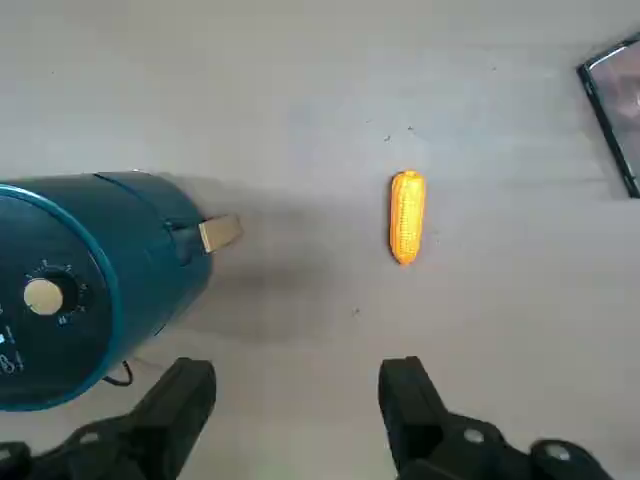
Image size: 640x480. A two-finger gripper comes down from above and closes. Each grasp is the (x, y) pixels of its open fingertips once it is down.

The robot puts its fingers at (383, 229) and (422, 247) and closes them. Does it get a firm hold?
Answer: Yes

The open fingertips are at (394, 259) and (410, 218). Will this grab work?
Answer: No

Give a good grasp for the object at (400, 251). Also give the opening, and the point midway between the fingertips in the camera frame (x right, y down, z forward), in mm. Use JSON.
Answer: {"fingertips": [[382, 216], [426, 217]], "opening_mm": 64, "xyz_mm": [119, -39, 566]}

